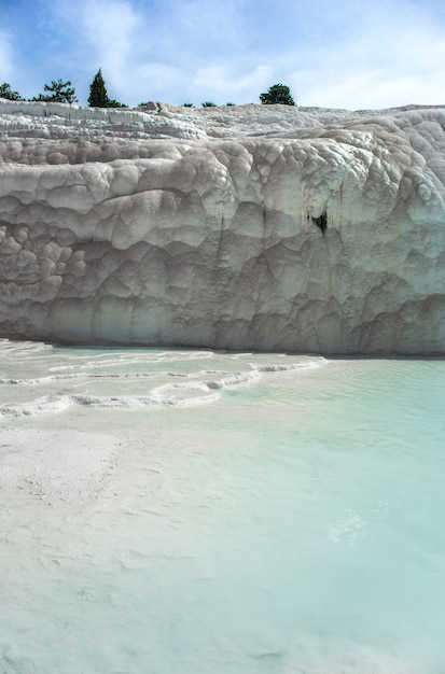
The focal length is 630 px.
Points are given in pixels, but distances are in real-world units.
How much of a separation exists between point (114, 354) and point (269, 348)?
5.20 feet

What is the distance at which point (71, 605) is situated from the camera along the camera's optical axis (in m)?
1.64

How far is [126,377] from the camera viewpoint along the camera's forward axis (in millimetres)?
4484

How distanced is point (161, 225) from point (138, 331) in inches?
43.5

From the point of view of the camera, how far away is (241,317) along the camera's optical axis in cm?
627

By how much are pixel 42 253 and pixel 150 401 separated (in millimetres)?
3576

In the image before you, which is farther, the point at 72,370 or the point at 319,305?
the point at 319,305

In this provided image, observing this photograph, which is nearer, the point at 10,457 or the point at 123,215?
the point at 10,457

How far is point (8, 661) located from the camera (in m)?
1.43

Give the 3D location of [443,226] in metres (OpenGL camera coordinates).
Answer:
(2.25, 1.13, -6.38)

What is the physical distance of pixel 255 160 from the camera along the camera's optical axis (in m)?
6.52

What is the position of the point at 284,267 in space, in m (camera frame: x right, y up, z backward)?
(0.63, 0.70, -6.31)

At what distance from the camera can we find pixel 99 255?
653 cm

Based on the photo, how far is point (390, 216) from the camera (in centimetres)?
636

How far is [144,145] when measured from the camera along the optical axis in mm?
7285

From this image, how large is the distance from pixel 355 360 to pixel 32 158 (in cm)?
446

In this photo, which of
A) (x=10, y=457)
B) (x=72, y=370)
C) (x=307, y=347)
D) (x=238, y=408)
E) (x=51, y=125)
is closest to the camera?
(x=10, y=457)

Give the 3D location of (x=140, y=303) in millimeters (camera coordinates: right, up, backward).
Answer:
(-829, 343, -6332)

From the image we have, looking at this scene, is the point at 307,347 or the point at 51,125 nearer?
the point at 307,347

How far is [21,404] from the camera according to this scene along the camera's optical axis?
11.4 ft

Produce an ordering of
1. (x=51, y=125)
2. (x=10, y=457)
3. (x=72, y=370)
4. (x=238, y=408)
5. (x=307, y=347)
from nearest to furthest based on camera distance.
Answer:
(x=10, y=457) < (x=238, y=408) < (x=72, y=370) < (x=307, y=347) < (x=51, y=125)

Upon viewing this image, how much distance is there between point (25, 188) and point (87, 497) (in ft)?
17.8

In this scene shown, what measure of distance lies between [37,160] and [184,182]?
2052 mm
